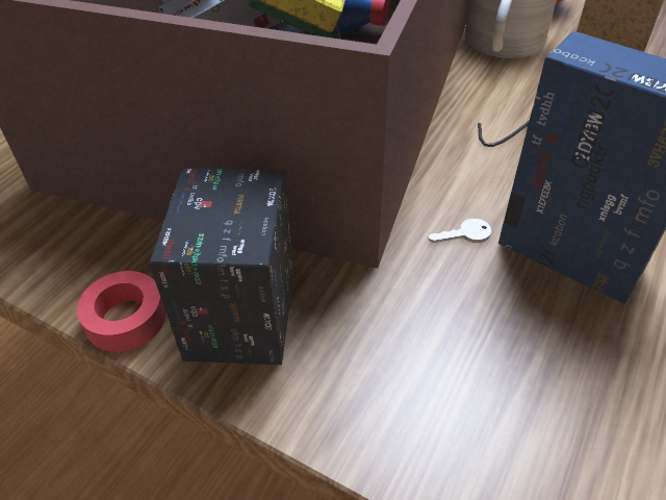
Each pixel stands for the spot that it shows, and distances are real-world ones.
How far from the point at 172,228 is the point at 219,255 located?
1.41 inches

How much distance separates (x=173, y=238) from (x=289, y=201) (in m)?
0.109

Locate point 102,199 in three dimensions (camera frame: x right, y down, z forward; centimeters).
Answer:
(-18.5, -4.0, 49.9)

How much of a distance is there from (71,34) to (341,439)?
11.73 inches

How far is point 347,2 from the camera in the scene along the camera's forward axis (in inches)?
25.43

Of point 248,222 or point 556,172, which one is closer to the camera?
point 248,222

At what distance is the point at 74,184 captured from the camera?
0.497 metres

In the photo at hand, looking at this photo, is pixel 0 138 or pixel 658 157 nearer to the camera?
pixel 658 157

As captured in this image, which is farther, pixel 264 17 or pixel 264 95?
pixel 264 17

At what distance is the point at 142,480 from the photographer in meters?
1.184

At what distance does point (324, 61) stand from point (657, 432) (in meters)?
0.287

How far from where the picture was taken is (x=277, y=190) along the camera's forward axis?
1.217ft

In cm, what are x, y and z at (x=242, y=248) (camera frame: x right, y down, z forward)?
(-4.9, -0.1, 33.9)

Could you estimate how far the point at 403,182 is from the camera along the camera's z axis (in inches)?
19.14

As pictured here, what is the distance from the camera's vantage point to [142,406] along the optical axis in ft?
4.238

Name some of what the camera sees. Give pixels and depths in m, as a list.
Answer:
- key [466, 231]: 0.474 m
- box [227, 265]: 0.331 m

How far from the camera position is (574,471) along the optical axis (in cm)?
34.8

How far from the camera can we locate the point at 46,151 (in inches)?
18.82
